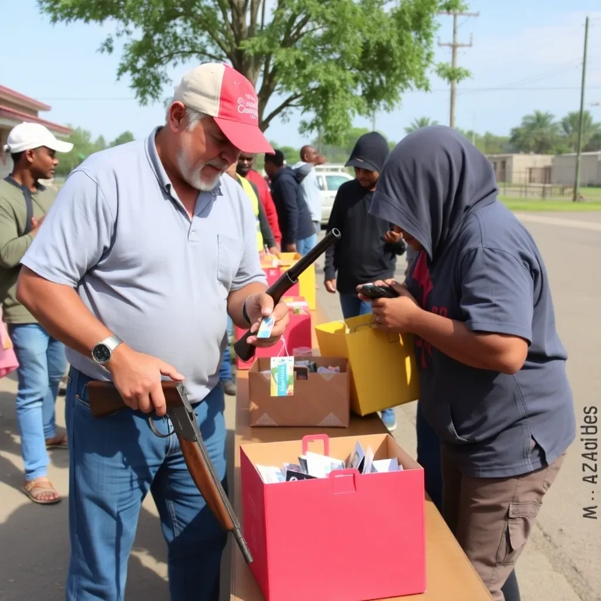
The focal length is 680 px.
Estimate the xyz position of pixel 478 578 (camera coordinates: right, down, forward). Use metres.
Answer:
(0.48, 0.75, 1.82)

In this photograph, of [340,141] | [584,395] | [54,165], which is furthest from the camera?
[340,141]

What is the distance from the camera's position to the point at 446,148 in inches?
77.4

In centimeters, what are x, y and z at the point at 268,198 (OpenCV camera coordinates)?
(-33, -104, 693)

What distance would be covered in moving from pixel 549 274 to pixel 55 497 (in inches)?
385

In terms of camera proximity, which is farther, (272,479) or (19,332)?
(19,332)

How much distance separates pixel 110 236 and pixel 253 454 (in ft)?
2.53

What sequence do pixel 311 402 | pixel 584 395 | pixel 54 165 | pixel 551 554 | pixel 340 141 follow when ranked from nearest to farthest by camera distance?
pixel 311 402
pixel 551 554
pixel 54 165
pixel 584 395
pixel 340 141

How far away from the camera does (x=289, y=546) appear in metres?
1.70

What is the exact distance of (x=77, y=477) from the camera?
2.02m

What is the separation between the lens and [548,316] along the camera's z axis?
2018 millimetres

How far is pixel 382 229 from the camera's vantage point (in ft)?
15.5

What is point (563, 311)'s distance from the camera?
8570 millimetres

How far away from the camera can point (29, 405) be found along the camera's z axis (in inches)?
154

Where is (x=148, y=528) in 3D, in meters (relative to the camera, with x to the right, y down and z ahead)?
(-0.82, 1.22, 3.63)

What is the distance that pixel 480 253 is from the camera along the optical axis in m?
1.85

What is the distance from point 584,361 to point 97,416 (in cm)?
563

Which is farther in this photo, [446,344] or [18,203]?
[18,203]

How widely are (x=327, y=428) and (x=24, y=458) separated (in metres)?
2.08

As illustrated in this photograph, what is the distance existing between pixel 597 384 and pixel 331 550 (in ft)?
15.6

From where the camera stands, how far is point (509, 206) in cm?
3303

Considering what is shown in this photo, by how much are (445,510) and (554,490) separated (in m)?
1.85
